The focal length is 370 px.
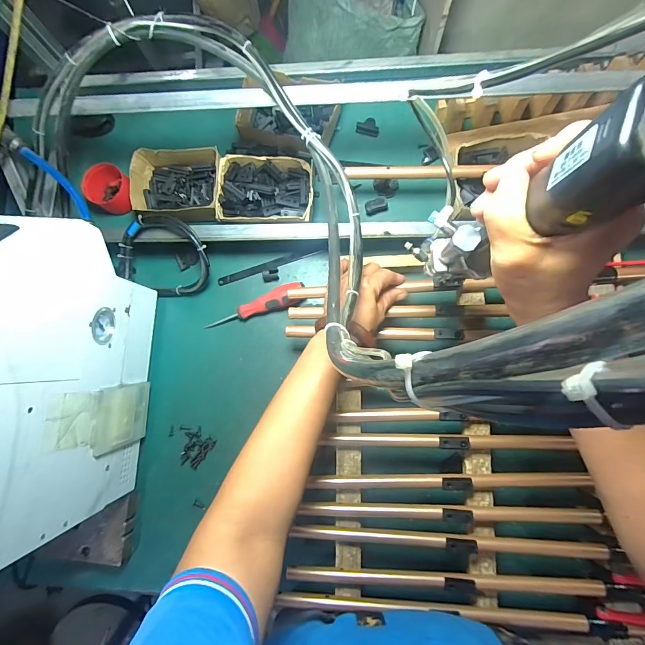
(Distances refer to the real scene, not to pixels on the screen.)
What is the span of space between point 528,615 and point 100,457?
0.558 metres

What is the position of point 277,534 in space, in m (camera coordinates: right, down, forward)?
(-0.041, 0.186, 0.325)

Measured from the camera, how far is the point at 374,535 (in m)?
0.485

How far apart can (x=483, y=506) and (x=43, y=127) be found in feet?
2.452

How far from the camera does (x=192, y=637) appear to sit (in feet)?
0.745

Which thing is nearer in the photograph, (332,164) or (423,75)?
(332,164)

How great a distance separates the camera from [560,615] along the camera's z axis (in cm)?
45.3

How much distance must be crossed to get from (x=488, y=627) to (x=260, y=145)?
0.697m

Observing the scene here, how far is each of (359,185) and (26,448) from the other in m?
0.526

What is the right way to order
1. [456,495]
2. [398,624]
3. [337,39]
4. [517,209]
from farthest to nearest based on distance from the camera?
[337,39]
[456,495]
[398,624]
[517,209]

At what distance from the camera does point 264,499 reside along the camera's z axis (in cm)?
32.8

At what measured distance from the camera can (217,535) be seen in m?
0.302

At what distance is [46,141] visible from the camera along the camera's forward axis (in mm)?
491

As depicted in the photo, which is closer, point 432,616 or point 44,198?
point 432,616

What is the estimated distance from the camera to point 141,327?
0.535 m

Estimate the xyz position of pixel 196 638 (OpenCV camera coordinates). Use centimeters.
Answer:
(-7.9, 19.5, 22.7)

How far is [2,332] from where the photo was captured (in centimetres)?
32.3

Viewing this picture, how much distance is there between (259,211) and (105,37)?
0.255 m

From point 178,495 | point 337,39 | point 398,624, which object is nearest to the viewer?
point 398,624

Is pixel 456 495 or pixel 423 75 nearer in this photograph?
pixel 456 495

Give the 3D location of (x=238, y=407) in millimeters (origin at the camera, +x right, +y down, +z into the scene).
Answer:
(-130, 128, 560)

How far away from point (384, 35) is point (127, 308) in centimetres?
70.5

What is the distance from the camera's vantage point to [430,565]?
0.480m
